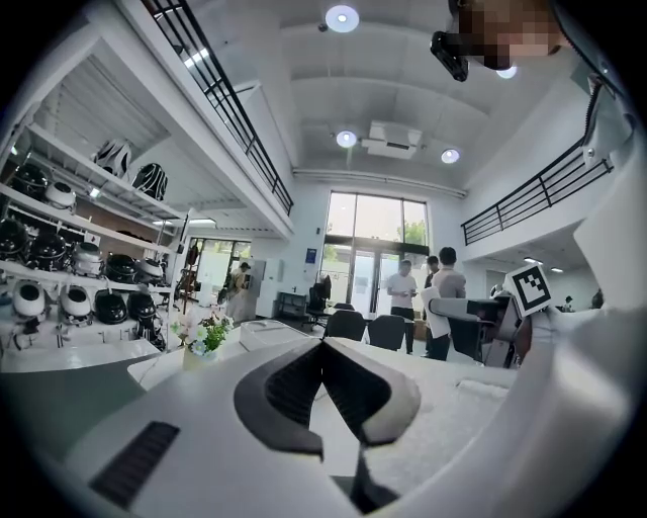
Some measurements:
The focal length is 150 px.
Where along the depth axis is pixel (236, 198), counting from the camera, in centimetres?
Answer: 281.8 cm
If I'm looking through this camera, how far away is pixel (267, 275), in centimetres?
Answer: 398.9 cm
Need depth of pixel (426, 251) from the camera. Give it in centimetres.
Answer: 432.7 cm
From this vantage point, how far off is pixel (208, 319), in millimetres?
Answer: 341 mm
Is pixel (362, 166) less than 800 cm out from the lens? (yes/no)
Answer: Yes
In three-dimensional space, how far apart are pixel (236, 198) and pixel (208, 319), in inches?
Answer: 127.4 in
